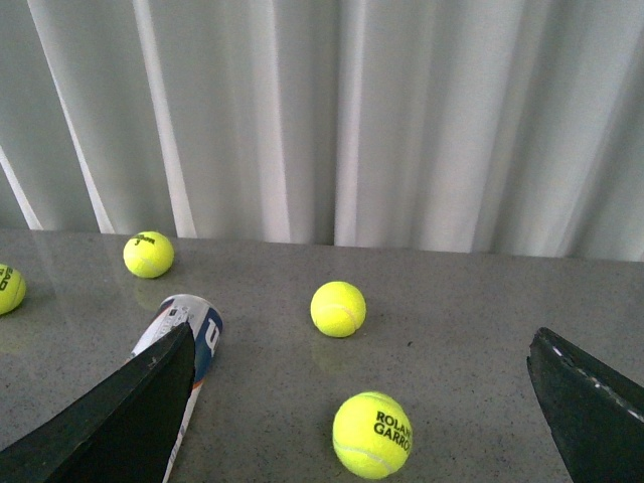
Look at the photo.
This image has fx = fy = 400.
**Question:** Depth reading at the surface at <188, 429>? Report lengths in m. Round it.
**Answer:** 0.39

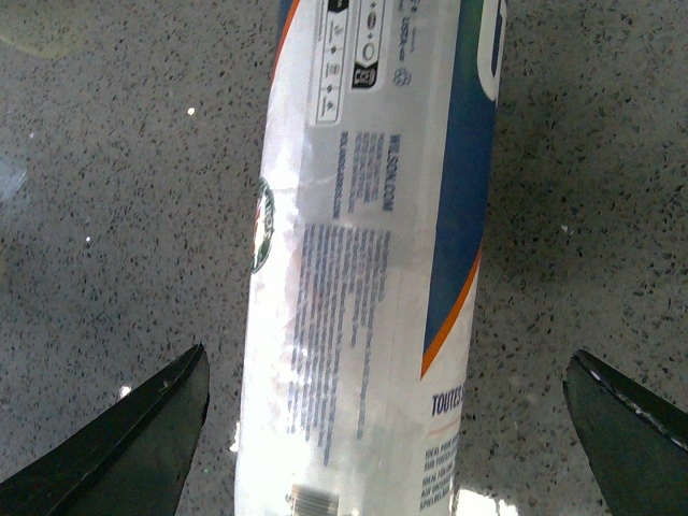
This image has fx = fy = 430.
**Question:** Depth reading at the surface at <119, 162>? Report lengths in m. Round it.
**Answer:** 0.23

